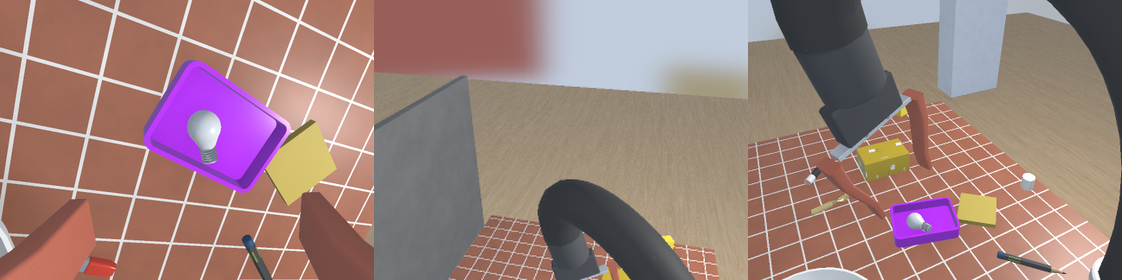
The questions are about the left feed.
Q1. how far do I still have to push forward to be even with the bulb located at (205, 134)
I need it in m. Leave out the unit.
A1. 0.088

